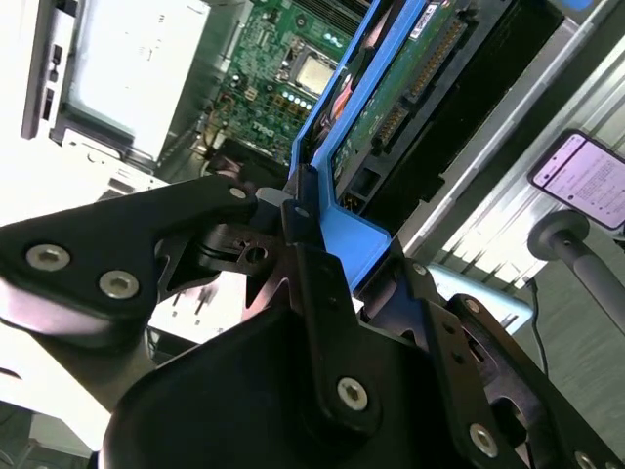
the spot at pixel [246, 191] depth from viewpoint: 4.5 inches
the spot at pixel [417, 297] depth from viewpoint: 4.4 inches
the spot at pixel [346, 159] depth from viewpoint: 5.6 inches
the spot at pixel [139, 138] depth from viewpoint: 12.5 inches
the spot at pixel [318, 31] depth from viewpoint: 15.7 inches
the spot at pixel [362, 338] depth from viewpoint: 3.1 inches
